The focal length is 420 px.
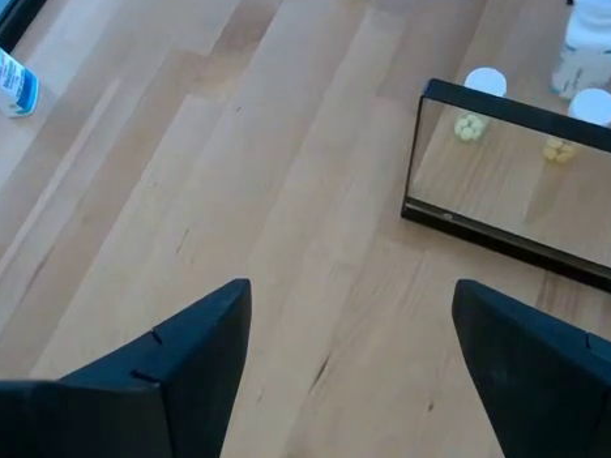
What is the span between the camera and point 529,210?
0.322 m

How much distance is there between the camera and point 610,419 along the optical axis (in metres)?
0.055

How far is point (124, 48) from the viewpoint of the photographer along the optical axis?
48.0cm

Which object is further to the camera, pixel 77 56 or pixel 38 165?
pixel 77 56

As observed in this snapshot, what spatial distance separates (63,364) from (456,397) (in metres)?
0.339

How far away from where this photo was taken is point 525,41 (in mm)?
365

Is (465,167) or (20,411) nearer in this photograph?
(20,411)

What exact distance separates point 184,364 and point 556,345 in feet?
0.201

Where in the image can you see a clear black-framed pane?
(556, 195)

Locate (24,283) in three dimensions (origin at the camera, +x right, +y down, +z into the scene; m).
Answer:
(-0.270, 0.053, 0.406)

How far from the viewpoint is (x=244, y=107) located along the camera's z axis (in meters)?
0.435

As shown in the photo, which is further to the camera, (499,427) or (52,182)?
(52,182)

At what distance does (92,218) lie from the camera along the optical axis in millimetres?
418

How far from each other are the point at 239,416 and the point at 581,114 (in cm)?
33.8

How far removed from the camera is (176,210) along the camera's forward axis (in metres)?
0.409

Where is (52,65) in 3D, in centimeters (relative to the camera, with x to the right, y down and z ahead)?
(-29.1, -18.8, 48.8)

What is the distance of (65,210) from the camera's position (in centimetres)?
42.5

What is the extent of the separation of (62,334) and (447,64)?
44.8 centimetres
